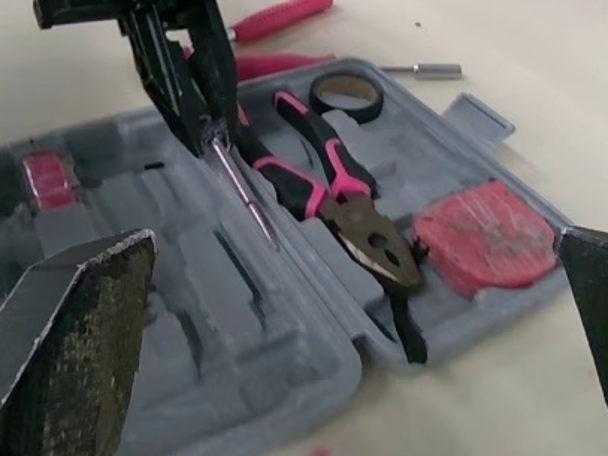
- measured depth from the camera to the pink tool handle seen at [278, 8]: 44 cm
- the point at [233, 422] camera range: 21 cm
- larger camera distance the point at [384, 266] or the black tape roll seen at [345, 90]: the black tape roll seen at [345, 90]
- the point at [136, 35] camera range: 26 cm
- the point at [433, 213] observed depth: 27 cm
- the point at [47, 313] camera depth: 7 cm
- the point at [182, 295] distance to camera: 24 cm
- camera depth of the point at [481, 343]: 24 cm
